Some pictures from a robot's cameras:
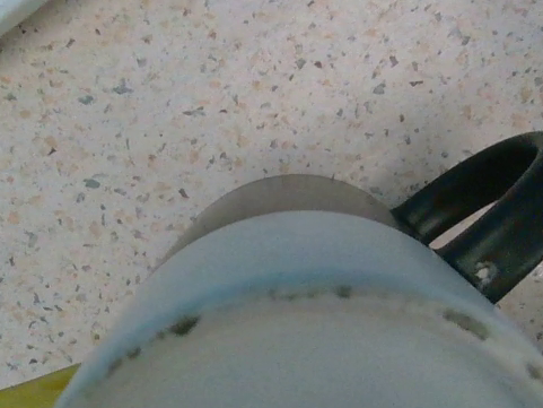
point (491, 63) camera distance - 140mm
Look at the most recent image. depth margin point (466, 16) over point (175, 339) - 86mm
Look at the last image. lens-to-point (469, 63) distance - 140mm
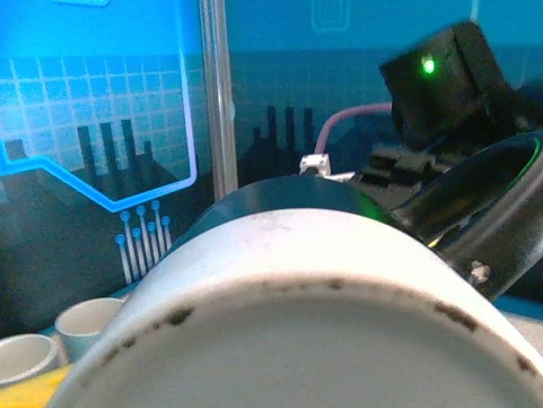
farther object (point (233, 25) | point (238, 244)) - point (233, 25)
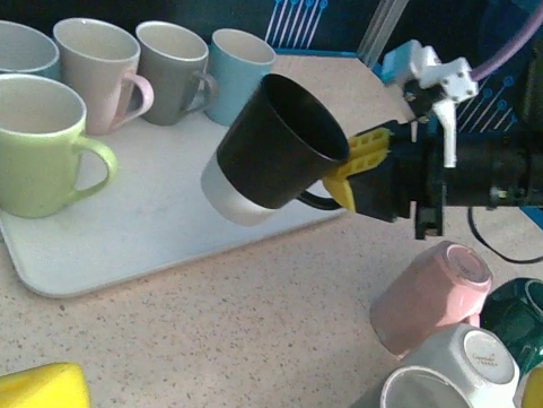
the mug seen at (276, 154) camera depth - 315mm
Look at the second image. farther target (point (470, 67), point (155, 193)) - point (155, 193)
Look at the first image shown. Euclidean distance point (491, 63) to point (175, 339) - 135mm
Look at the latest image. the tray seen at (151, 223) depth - 448mm
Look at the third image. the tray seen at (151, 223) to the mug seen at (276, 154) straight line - 190mm
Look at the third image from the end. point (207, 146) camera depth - 143mm
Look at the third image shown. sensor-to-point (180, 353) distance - 362mm
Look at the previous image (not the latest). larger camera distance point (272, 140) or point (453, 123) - point (272, 140)
